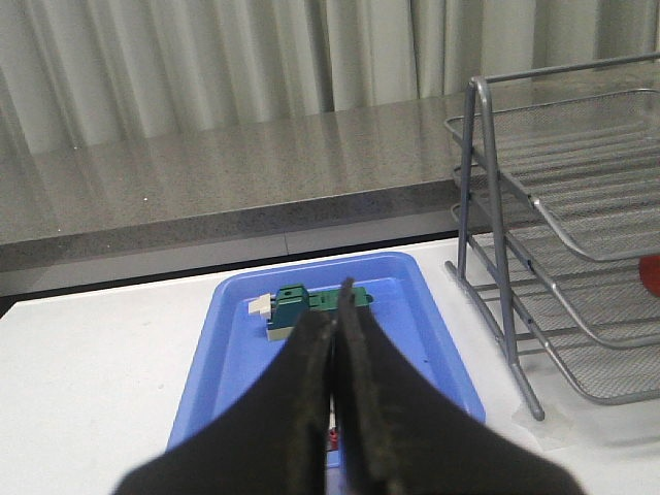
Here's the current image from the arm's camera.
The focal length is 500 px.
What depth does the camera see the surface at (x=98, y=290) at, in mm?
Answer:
roughly 767 mm
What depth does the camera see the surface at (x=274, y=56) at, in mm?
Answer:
roughly 1144 mm
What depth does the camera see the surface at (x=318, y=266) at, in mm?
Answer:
roughly 672 mm
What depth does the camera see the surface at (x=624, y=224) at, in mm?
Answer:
roughly 393 mm
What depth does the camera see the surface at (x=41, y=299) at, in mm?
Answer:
roughly 762 mm
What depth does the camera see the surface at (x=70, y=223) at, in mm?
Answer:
roughly 763 mm
